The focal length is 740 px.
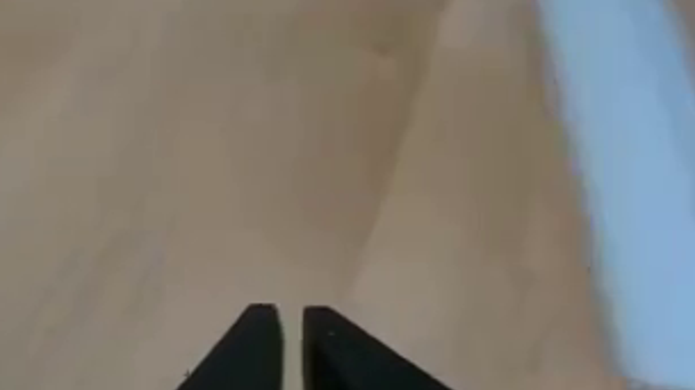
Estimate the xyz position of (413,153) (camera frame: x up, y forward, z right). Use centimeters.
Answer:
(1.2, 22.6, 1.9)

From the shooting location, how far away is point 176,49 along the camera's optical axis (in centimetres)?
21.7

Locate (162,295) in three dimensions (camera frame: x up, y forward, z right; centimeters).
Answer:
(-2.4, 17.4, -4.5)

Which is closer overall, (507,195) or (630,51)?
(507,195)

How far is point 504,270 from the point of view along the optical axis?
0.214 meters

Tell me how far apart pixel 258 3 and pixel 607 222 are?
0.128 meters

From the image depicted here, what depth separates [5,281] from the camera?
161mm

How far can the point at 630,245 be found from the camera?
236 mm

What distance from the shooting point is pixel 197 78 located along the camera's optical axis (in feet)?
0.702

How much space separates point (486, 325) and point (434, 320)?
1.5cm

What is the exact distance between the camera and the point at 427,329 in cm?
19.5

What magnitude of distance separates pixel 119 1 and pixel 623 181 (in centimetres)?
16.8

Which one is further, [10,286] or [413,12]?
[413,12]

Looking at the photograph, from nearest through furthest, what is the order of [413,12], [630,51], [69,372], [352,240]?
1. [69,372]
2. [352,240]
3. [413,12]
4. [630,51]

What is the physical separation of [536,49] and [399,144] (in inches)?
3.05

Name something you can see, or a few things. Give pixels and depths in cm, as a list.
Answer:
- white cover (639,135): 26.5 cm

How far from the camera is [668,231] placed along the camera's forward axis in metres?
0.244

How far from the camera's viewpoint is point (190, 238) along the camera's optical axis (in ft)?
0.607
